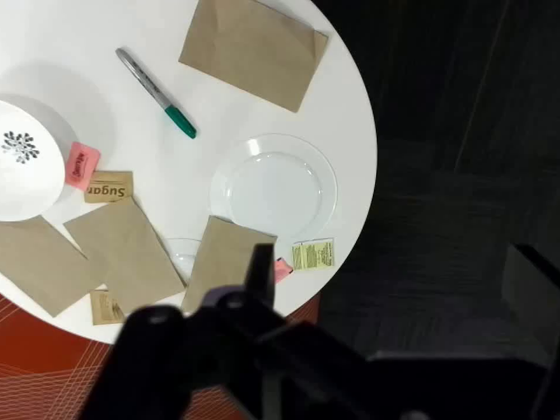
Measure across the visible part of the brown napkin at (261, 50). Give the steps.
Real size ≈ 16.2 cm
Endpoints: (192, 20), (313, 73)
Size in the image = sqrt((313 - 192)^2 + (73 - 20)^2) = 132 px
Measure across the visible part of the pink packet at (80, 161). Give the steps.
Real size ≈ 5.7 cm
Endpoints: (72, 185), (87, 146)
Size in the image = sqrt((87 - 72)^2 + (185 - 146)^2) = 42 px
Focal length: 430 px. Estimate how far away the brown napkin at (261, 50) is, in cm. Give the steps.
Distance from the camera = focal length * real size / size in the image = 430 * 16.2 / 132 = 52.8 cm
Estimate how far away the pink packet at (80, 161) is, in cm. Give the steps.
Distance from the camera = focal length * real size / size in the image = 430 * 5.7 / 42 = 58.4 cm
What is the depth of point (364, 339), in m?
1.821
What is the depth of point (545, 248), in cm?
174.1
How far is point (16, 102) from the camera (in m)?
0.529
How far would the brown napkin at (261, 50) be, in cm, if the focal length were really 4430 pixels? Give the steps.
Distance from the camera = focal length * real size / size in the image = 4430 * 16.2 / 132 = 543.7 cm
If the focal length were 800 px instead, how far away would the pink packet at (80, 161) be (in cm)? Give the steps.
Distance from the camera = focal length * real size / size in the image = 800 * 5.7 / 42 = 108.6 cm
